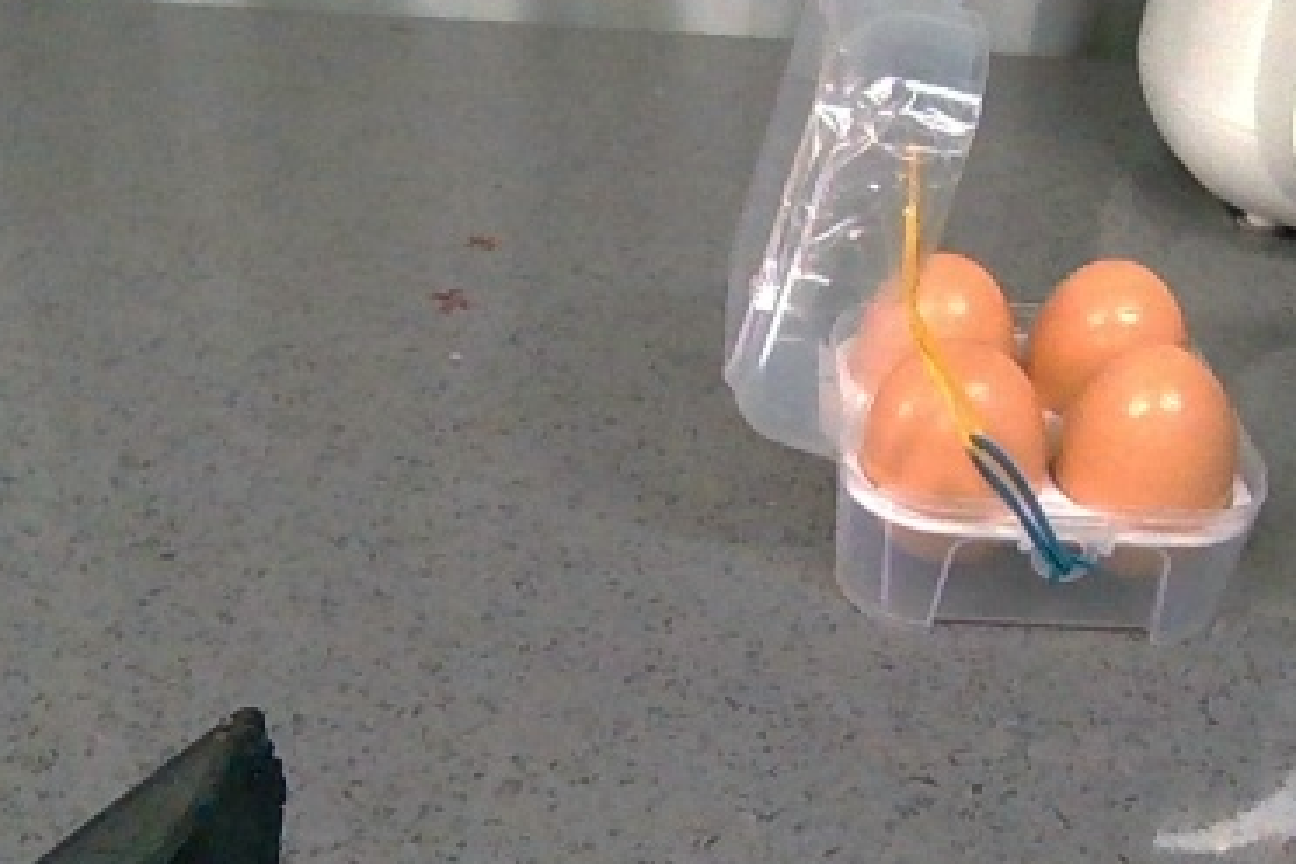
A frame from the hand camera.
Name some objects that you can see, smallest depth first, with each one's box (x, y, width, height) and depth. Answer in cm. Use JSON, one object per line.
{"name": "brown egg", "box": [1056, 345, 181, 167], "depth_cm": 31.2}
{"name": "brown egg", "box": [857, 341, 192, 171], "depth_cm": 31.7}
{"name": "brown egg", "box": [850, 251, 167, 139], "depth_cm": 34.8}
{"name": "brown egg", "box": [1028, 258, 160, 153], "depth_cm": 35.4}

